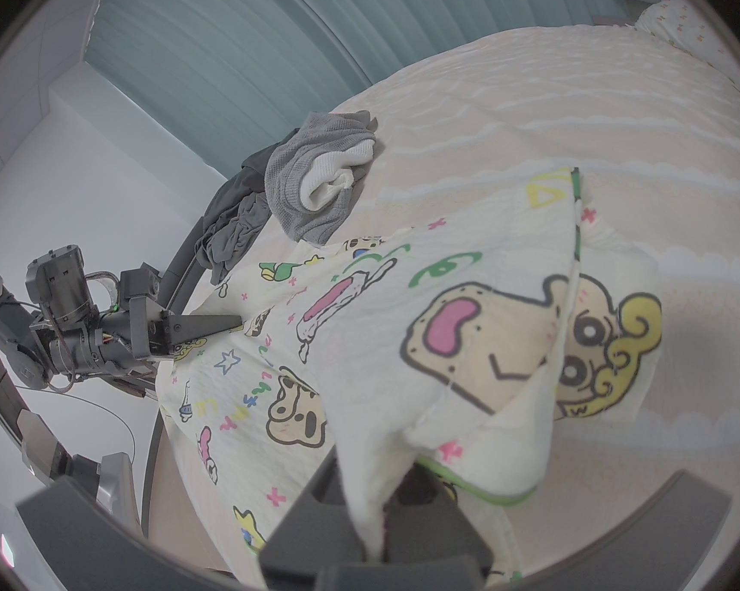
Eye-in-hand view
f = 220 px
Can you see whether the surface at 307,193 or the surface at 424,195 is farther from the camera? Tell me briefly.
Farther: the surface at 307,193
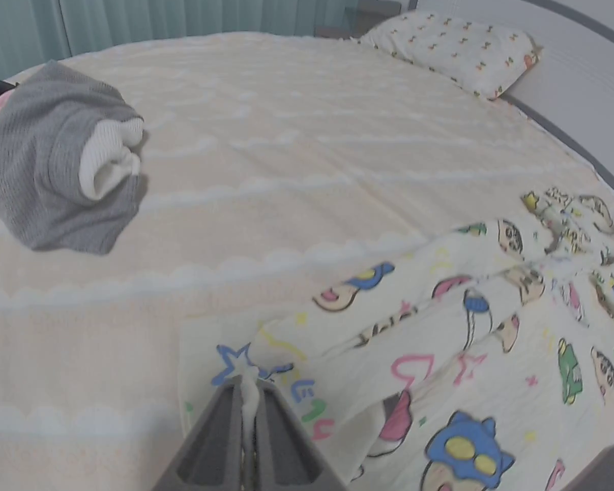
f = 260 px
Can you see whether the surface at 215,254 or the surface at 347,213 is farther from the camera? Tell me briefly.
Farther: the surface at 347,213
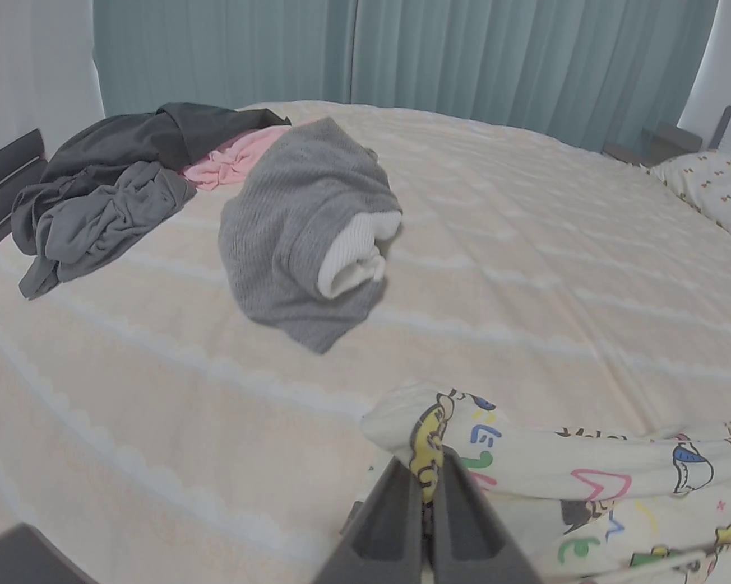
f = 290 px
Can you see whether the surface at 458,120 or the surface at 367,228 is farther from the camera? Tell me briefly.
Farther: the surface at 458,120
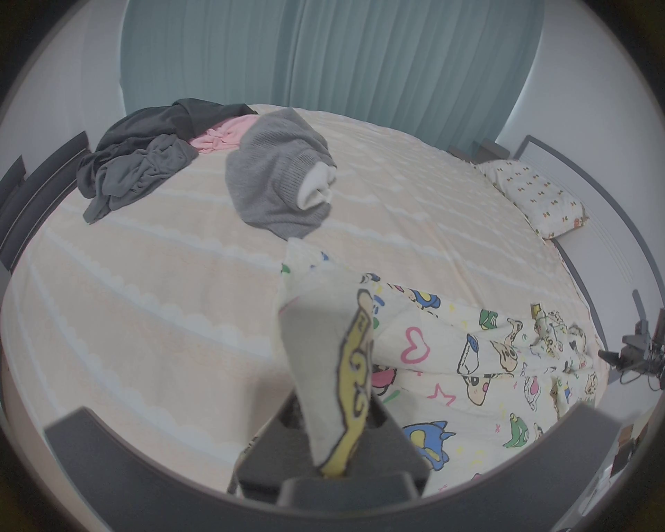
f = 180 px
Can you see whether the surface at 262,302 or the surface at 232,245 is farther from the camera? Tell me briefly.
Farther: the surface at 232,245
